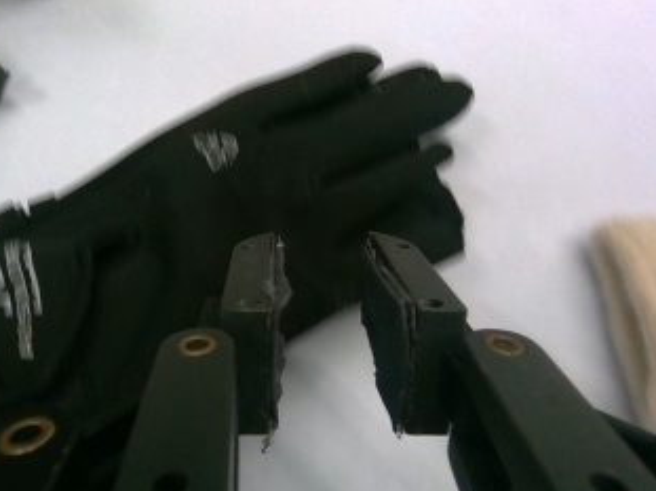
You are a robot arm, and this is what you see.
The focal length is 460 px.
Query: Say the depth of the black glove at <152, 268>. Tell me briefly.
Result: From the viewpoint of this photo, the black glove at <152, 268> is 6.3 inches away.
Query: By how much does the camera's distance to pixel <545, 32> exceed its distance to pixel <148, 234>? Tell me briefly.
Result: The distance from the camera to pixel <545, 32> exceeds that to pixel <148, 234> by 2.9 inches.
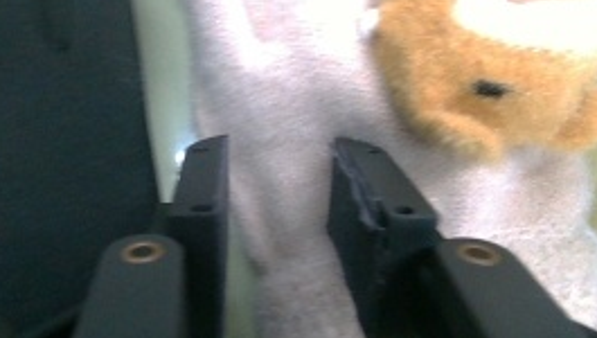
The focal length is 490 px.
Query: Say the depth of pixel <21, 127>. Tell me briefly.
Result: From the viewpoint of this photo, pixel <21, 127> is 4.0 inches away.
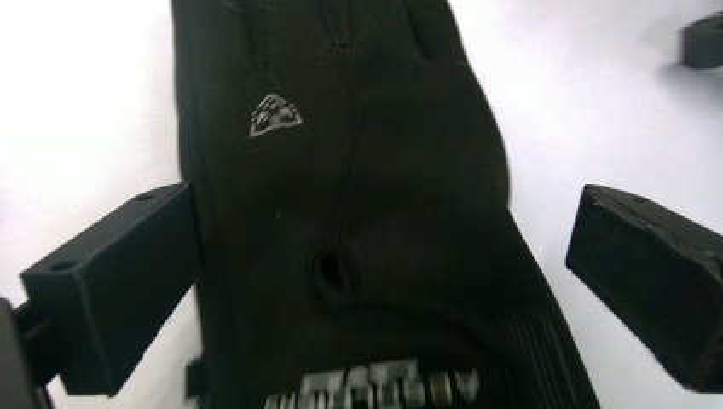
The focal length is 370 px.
Query: Say the depth of pixel <648, 125>. Tell me briefly.
Result: From the viewpoint of this photo, pixel <648, 125> is 5.9 inches away.
